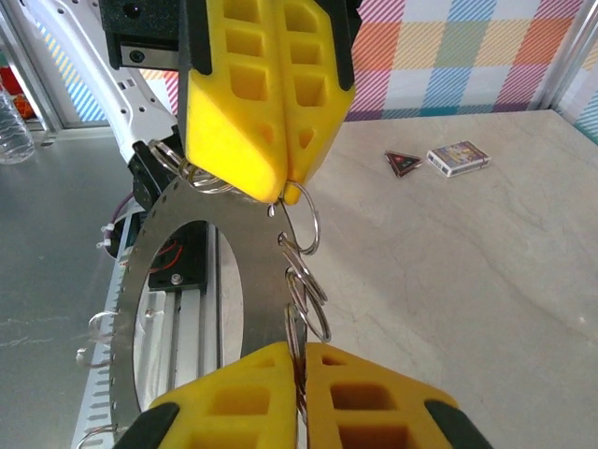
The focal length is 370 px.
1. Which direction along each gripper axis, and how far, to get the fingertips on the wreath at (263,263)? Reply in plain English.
The end effector reaches the wreath at (263,263) with its fingertips after moving 0.012 m to the left, 0.011 m up and 0.031 m forward.
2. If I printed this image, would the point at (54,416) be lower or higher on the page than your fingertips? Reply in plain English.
The point at (54,416) is lower in the image.
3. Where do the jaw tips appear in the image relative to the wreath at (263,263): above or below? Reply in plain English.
The jaw tips appear below the wreath at (263,263) in the image.
